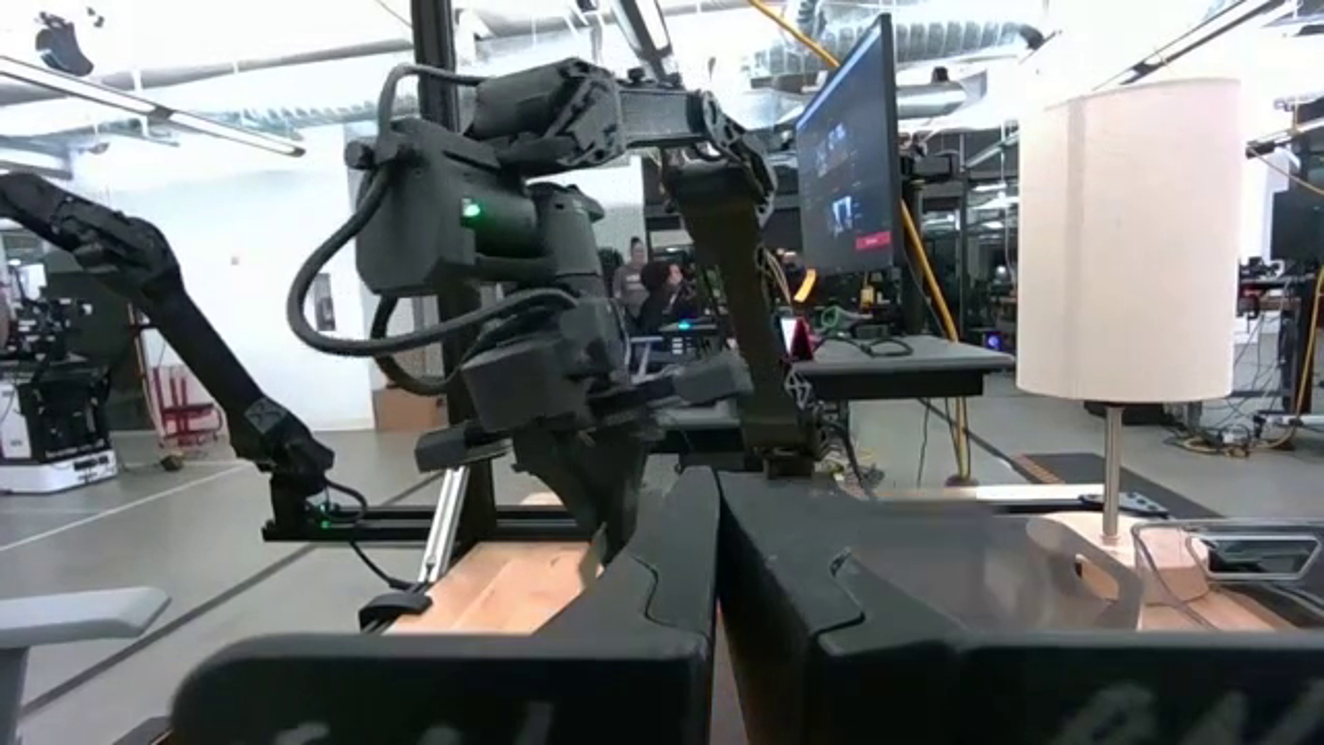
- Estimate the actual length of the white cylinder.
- It comes to about 23.7 cm.
